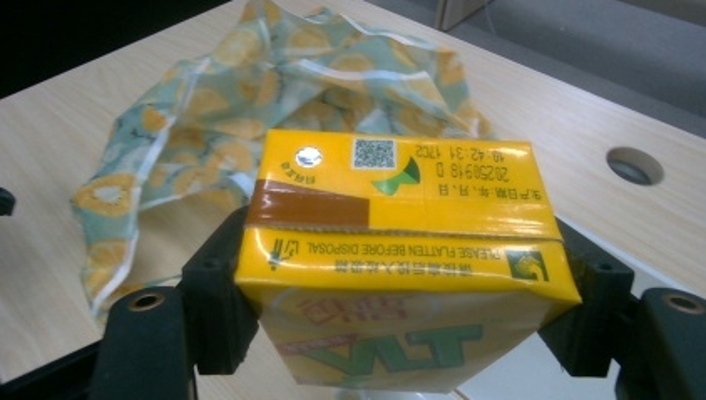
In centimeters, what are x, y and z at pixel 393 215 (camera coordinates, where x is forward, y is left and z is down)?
(7.0, -0.8, 0.3)

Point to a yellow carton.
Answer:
(400, 250)

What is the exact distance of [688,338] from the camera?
56 mm

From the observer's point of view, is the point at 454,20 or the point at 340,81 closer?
the point at 340,81

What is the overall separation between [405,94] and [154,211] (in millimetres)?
228

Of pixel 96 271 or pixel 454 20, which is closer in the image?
pixel 96 271

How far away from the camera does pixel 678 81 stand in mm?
1384

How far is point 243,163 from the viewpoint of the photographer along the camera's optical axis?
0.326m

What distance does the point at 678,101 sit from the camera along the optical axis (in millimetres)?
1319

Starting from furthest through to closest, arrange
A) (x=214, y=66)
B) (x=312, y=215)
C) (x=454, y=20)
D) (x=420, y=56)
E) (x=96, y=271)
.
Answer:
(x=454, y=20), (x=214, y=66), (x=420, y=56), (x=96, y=271), (x=312, y=215)

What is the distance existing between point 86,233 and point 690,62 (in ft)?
6.646

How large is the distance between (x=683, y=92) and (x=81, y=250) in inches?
72.46

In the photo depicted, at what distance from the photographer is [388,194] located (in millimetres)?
72

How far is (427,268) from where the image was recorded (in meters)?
0.065

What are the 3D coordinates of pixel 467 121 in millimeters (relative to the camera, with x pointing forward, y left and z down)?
(265, -84, -57)

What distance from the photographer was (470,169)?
0.076 meters

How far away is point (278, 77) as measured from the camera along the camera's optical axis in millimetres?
338

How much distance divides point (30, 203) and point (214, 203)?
0.160m
